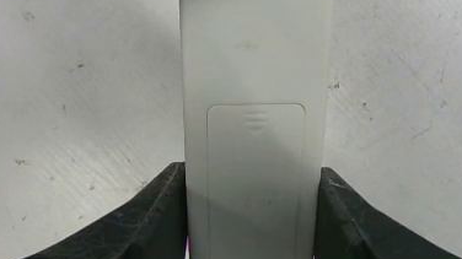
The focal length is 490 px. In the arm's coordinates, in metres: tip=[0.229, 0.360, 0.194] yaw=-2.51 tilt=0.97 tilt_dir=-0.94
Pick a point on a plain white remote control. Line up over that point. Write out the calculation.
Plain white remote control: at (256, 130)
Spot straight below the gripper: (249, 177)
Gap right in the picture ≈ 0.001 m
Gap up in the picture ≈ 0.012 m
Picture right, in the arm's axes = (cos(yaw), sin(yaw)) = (cos(-2.51), sin(-2.51)) = (-0.807, -0.590)
Picture up, in the arm's axes = (-sin(yaw), cos(yaw)) = (0.590, -0.807)
Move = gap right · picture right + gap up · picture up = 0.001 · (-0.807, -0.590) + 0.012 · (0.590, -0.807) = (0.006, -0.010) m
Goal = tip + move = (0.229, 0.360) + (0.006, -0.010) = (0.235, 0.350) m
Distance to move = √(0.006² + (-0.010)²) = 0.012 m
Already lined up (within 0.02 m)? 0.012 < 0.02, so yes
